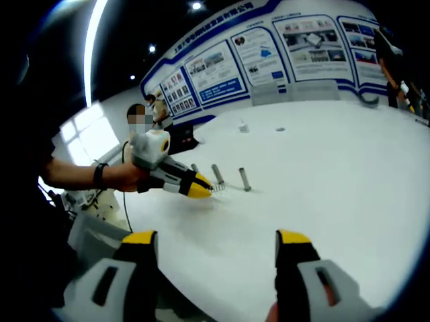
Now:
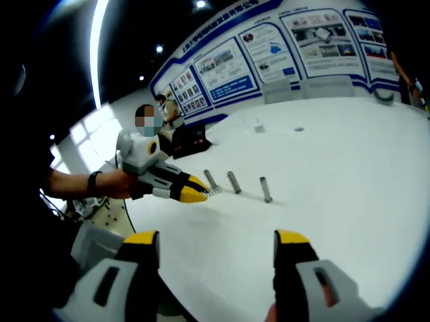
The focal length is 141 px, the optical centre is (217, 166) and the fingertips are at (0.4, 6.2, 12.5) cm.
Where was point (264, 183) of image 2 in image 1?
[243, 173]
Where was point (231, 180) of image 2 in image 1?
[215, 171]
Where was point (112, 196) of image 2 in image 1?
[118, 189]
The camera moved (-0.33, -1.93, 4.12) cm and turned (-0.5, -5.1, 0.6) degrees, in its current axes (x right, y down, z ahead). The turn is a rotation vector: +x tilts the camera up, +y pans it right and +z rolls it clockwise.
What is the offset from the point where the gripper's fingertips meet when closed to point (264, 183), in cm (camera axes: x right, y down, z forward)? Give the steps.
In image 1: (243, 173)
Lens distortion: too large to triangulate
Estimated depth ≈ 23.7 cm
Right of the camera ≈ 8.3 cm
Down from the camera ≈ 3.0 cm
From the fingertips = (right, down, depth) - fingertips = (8.3, 3.0, 23.7) - (0.4, 6.2, 12.5) = (7.9, -3.2, 11.2) cm
Is that point where the fingertips would close? no
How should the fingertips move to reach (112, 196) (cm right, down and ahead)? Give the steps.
In image 1: (118, 189)
Lens distortion: too large to triangulate
Estimated depth ≈ 23.5 cm
Right of the camera ≈ -22.3 cm
Down from the camera ≈ 6.5 cm
From the fingertips = (right, down, depth) - fingertips = (-22.3, 6.5, 23.5) - (0.4, 6.2, 12.5) = (-22.7, 0.3, 11.0) cm
Is that point where the fingertips would close? no
